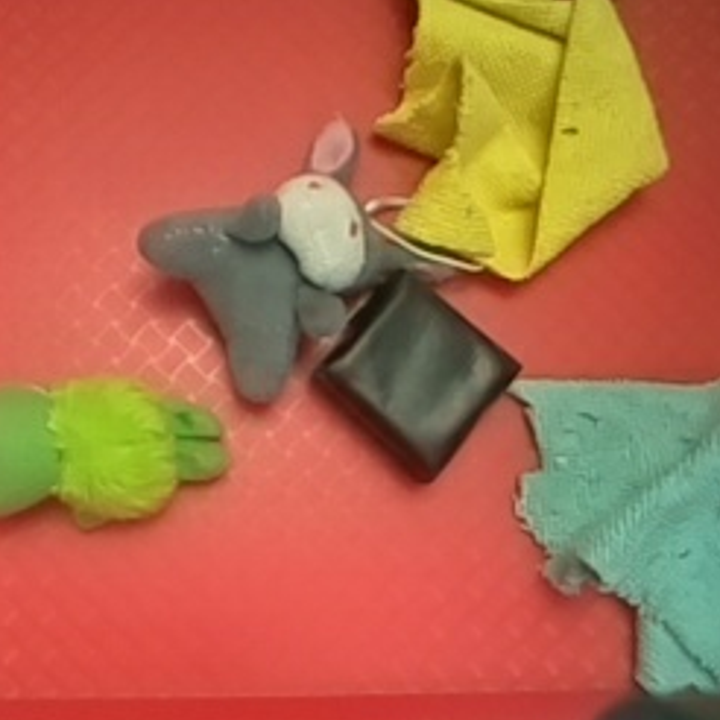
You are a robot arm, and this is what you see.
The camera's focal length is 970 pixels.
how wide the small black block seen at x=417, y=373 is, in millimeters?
The small black block seen at x=417, y=373 measures 46 millimeters across.

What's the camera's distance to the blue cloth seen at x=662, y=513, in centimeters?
The blue cloth seen at x=662, y=513 sits 28.1 centimeters from the camera.

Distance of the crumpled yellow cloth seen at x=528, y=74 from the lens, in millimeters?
The crumpled yellow cloth seen at x=528, y=74 is at a depth of 289 millimeters.

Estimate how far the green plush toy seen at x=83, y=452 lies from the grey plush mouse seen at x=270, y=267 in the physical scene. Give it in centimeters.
The green plush toy seen at x=83, y=452 lies at a distance from the grey plush mouse seen at x=270, y=267 of about 7.5 centimeters.

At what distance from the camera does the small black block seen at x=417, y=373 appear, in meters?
The small black block seen at x=417, y=373 lies at roughly 0.280 meters from the camera.

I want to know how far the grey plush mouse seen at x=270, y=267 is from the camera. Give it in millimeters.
The grey plush mouse seen at x=270, y=267 has a depth from the camera of 275 millimeters.

